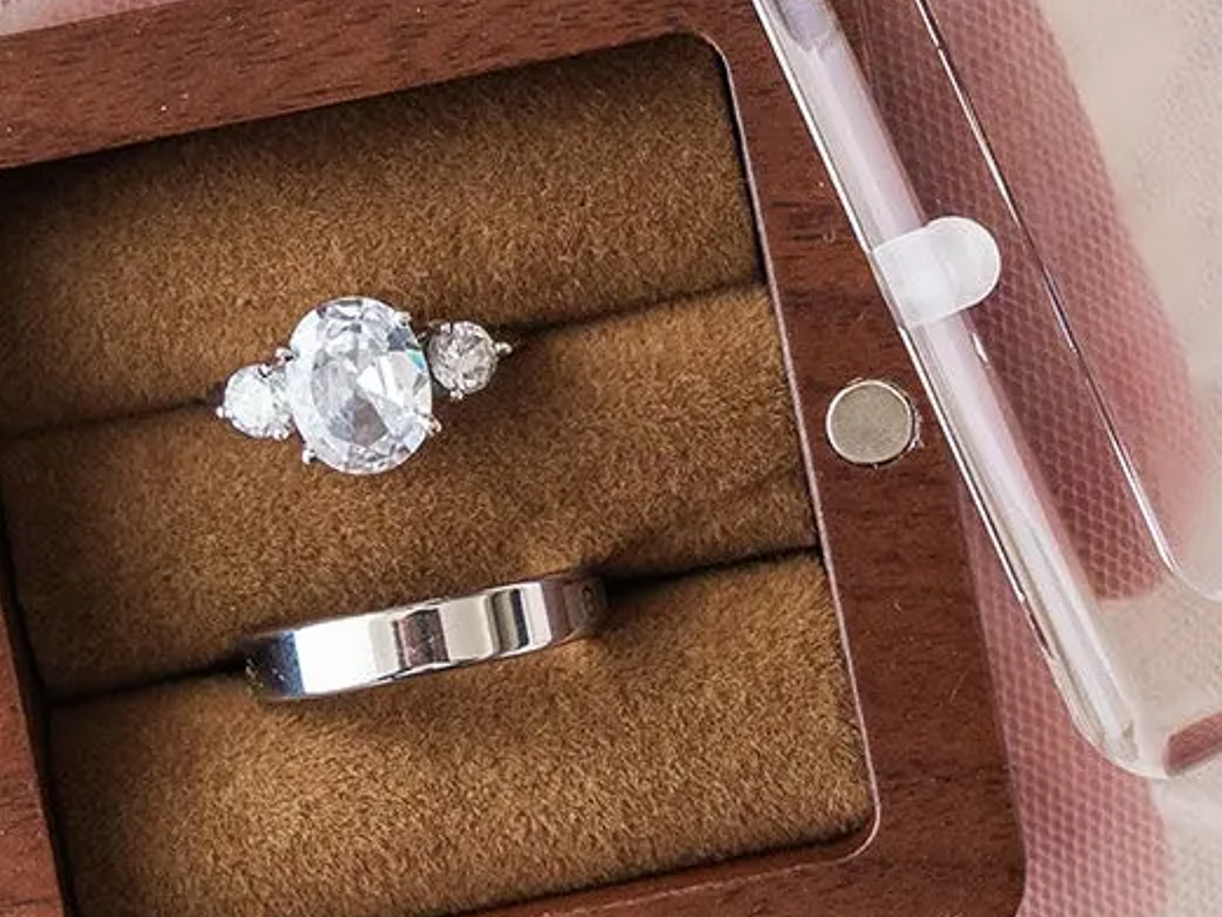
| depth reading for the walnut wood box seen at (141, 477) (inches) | 11 |
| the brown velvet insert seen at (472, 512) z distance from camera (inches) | 11 |
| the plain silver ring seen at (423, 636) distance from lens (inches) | 11 |
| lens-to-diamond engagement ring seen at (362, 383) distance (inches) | 11 |
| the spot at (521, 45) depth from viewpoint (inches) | 11 |
